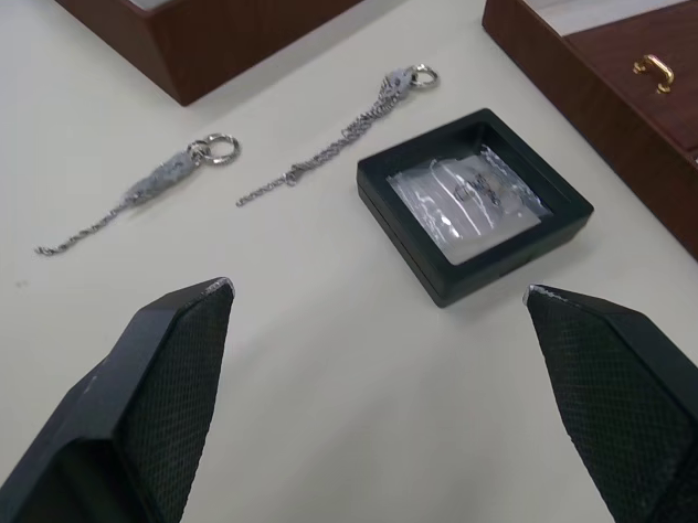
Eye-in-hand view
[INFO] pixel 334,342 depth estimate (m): 0.16
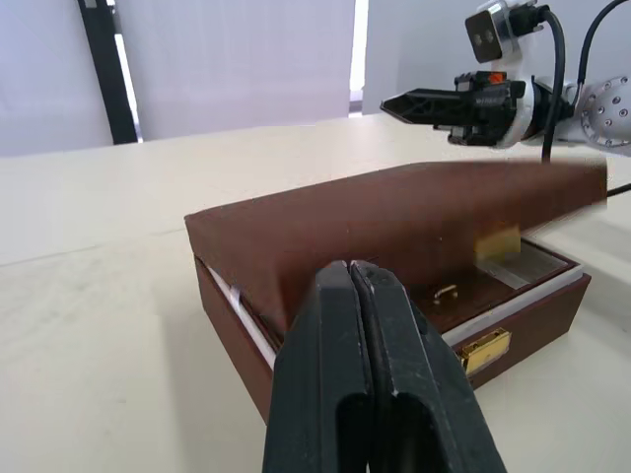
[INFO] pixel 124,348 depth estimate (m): 0.27
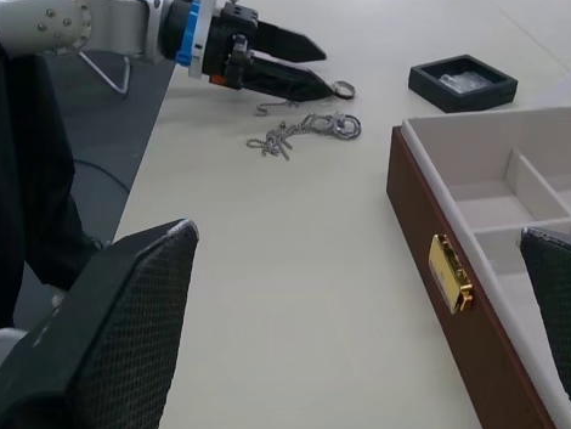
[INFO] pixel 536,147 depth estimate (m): 0.29
